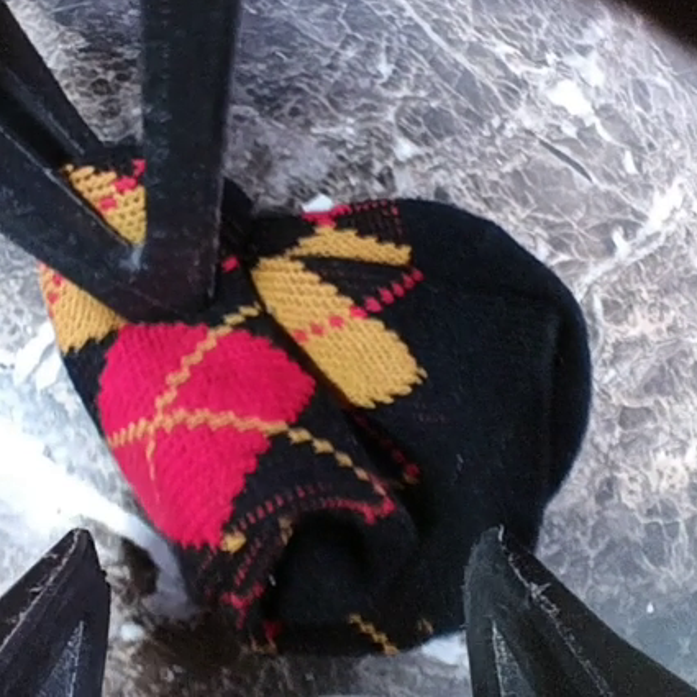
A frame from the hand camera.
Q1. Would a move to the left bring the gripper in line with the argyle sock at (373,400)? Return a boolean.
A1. false

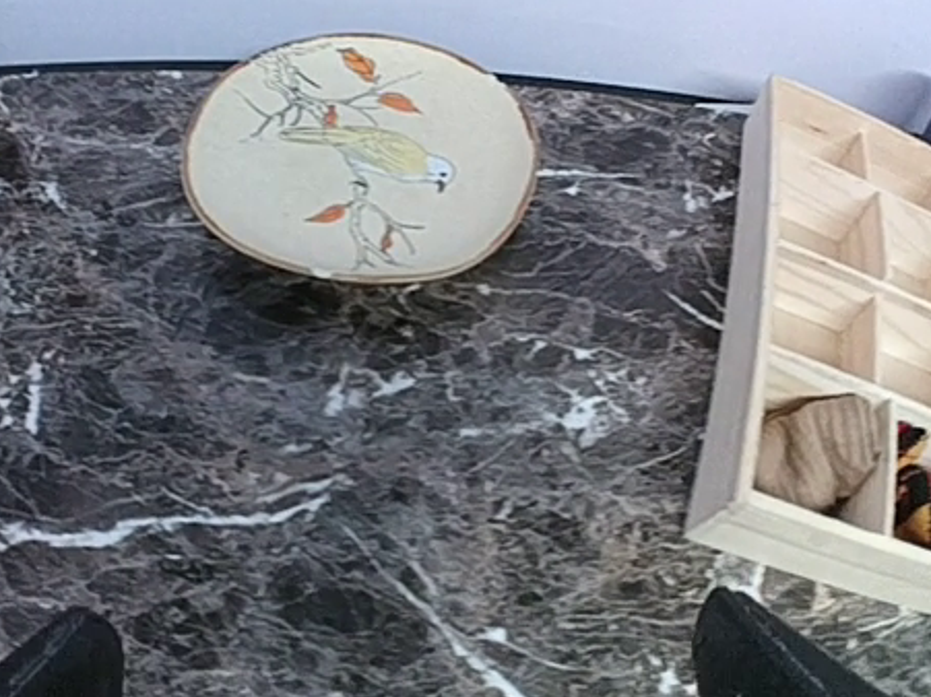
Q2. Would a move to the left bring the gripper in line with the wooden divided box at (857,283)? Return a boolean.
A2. false

